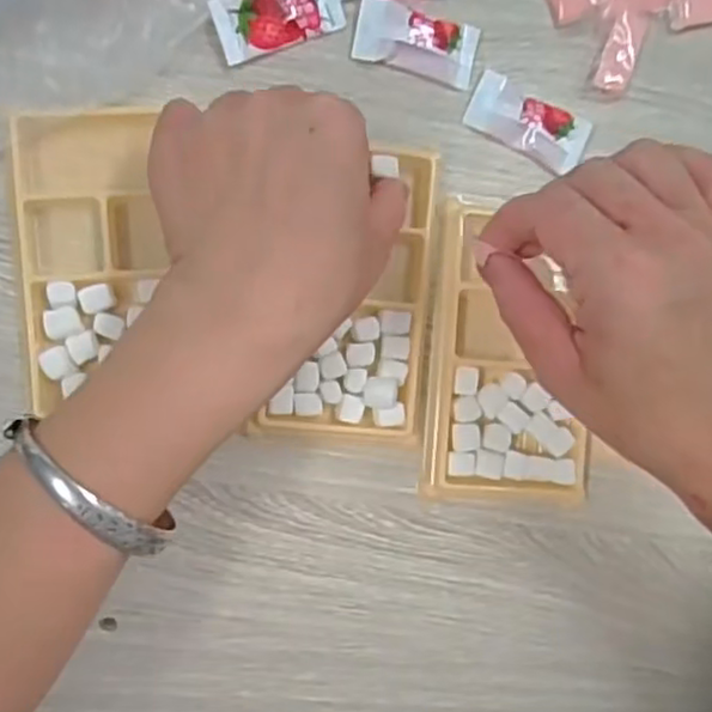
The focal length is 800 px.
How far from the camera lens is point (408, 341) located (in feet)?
1.172

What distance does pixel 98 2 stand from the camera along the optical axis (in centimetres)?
34.0

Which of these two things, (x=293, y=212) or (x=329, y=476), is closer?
(x=293, y=212)

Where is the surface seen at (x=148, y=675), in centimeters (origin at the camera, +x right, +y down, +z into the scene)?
(-9.0, 13.8, 34.2)

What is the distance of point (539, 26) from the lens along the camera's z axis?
383 mm

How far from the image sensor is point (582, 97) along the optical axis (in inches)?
15.10

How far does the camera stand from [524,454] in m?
0.368

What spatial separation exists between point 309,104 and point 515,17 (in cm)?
15.7

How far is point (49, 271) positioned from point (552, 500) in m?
0.244

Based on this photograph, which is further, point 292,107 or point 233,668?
point 233,668

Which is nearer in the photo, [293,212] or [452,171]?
[293,212]

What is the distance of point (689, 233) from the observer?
26.0 centimetres

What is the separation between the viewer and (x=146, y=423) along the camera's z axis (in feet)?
0.836

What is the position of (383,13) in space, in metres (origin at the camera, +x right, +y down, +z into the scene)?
(0.013, -0.155, 0.365)

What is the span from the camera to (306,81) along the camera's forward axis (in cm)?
36.6

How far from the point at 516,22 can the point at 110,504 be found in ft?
0.948

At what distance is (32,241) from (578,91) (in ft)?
0.848

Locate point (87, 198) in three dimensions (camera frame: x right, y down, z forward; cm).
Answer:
(-11.5, -6.8, 34.5)

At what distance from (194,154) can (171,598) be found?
0.189 meters

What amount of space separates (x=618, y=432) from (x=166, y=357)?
15.4 cm

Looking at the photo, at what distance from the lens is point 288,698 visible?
0.351m
